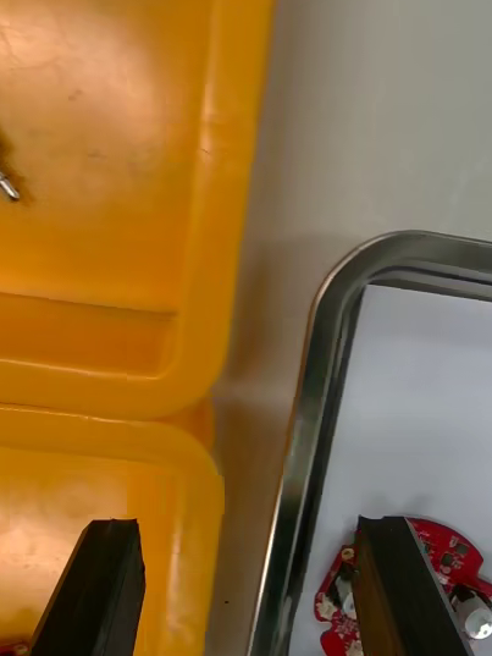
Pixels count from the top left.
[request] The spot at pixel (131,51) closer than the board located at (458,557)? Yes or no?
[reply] yes
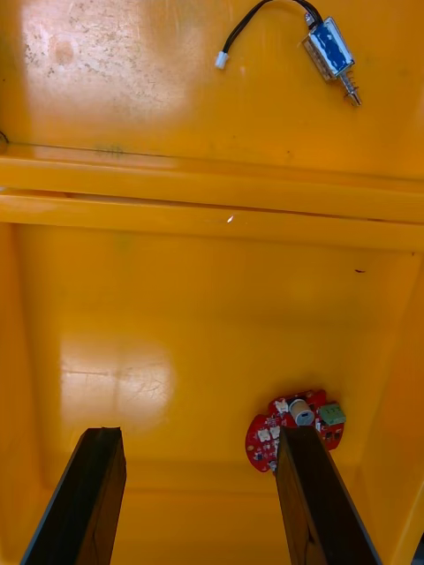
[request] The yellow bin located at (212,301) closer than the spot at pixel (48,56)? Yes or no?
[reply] no
